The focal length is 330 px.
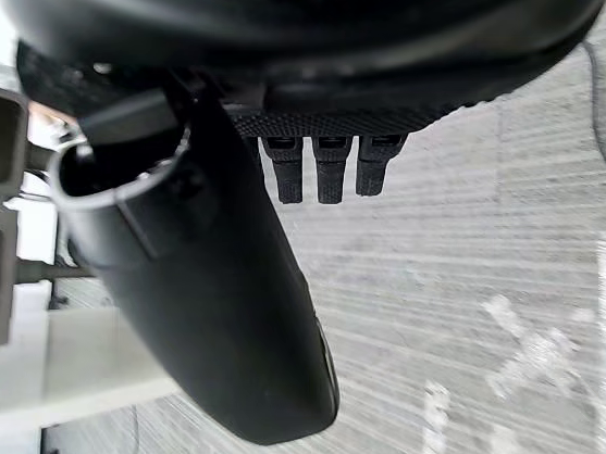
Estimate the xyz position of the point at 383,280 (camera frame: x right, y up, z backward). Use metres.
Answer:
(0.177, -0.120, -0.726)

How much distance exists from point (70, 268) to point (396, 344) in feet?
3.323

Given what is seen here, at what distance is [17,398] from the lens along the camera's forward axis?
0.819 m

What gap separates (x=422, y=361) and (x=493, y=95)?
69.4 centimetres

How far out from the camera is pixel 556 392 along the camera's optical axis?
504mm

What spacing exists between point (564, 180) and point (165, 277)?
64.2 centimetres

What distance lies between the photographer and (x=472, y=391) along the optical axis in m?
0.588

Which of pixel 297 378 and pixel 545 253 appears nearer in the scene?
pixel 297 378

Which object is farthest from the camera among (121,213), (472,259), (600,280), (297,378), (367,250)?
(367,250)

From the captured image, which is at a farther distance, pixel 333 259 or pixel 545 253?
pixel 333 259

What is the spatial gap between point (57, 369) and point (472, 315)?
3.828 feet

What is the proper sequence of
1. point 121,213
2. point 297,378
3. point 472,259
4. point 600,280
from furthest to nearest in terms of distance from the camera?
point 472,259 > point 600,280 > point 297,378 > point 121,213

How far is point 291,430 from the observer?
0.071 meters

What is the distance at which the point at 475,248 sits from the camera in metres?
0.600

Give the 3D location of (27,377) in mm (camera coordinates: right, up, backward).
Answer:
(-780, -427, -935)

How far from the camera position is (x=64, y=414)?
0.831 metres

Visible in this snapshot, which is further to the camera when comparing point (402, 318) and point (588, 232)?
point (402, 318)

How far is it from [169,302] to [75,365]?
1289mm

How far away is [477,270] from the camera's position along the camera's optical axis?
1.959 feet

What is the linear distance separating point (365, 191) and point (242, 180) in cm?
13.7

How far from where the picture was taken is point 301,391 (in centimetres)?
6.6

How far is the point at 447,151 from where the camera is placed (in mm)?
648

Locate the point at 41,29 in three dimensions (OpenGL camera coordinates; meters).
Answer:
(-0.034, 0.026, -0.043)
